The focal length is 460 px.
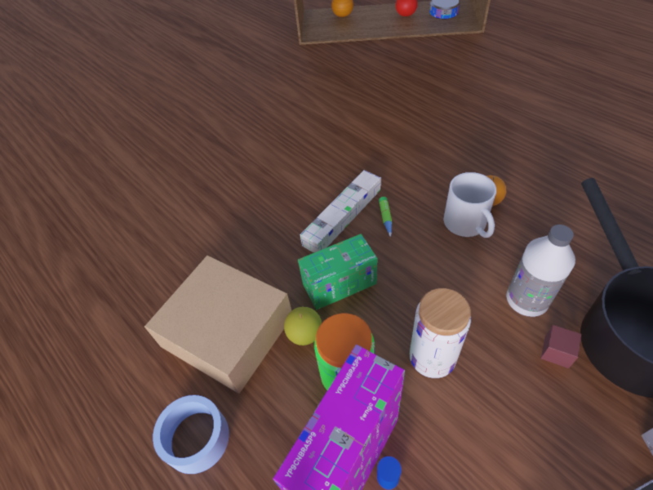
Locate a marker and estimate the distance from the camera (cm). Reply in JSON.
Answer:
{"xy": [385, 214], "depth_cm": 90.0}

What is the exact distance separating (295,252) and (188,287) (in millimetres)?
213

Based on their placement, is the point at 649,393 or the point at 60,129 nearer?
the point at 649,393

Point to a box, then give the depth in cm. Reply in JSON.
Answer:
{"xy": [221, 322], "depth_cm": 71.4}

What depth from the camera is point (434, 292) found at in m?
0.626

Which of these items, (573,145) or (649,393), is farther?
(573,145)

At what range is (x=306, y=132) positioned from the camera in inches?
43.16

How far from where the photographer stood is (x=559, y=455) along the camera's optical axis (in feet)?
2.074

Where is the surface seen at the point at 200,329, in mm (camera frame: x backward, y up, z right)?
(-709, -130, -194)

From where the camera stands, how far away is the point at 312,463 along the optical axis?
47.4 centimetres

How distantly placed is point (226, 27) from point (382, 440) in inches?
51.70

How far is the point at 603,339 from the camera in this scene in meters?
0.662

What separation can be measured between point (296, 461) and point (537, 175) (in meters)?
0.766

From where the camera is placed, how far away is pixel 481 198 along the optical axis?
88.1cm

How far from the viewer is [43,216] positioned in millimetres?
990

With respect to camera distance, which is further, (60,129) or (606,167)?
(60,129)

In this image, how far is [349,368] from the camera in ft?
1.750

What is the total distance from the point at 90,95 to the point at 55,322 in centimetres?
71.8

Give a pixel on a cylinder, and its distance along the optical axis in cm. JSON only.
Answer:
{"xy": [388, 472], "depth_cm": 59.0}

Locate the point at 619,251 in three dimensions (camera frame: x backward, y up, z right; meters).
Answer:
(-0.713, -0.011, 0.454)
